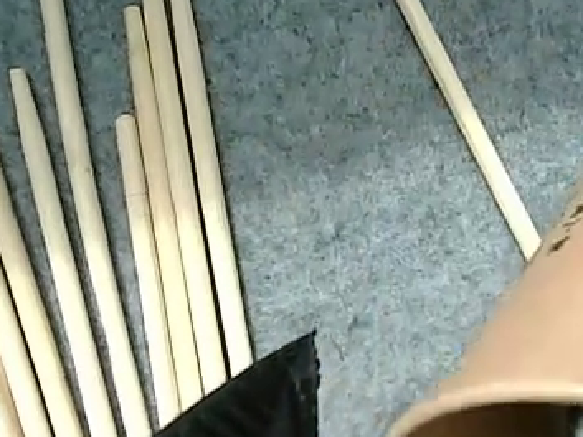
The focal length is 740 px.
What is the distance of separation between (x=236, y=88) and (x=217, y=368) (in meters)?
0.070

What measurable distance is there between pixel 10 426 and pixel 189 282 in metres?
0.054

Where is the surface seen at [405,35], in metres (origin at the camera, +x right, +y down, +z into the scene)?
(0.029, -0.047, 0.190)

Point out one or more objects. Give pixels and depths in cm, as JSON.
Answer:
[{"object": "loose chopstick", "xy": [431, 56], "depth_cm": 18.6}]

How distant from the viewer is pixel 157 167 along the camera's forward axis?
187 millimetres

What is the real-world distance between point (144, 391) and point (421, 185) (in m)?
0.085

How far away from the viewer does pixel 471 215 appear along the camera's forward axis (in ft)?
0.603

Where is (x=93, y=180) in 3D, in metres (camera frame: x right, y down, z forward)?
(-0.048, -0.009, 0.189)

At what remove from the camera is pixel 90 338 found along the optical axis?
18.6 cm

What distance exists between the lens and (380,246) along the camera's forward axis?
18.5 cm

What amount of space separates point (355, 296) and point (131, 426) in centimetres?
6.3

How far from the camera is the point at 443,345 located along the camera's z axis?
0.181m

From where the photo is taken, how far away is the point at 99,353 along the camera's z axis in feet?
0.620

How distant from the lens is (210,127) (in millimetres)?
189

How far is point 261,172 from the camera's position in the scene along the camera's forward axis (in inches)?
7.43
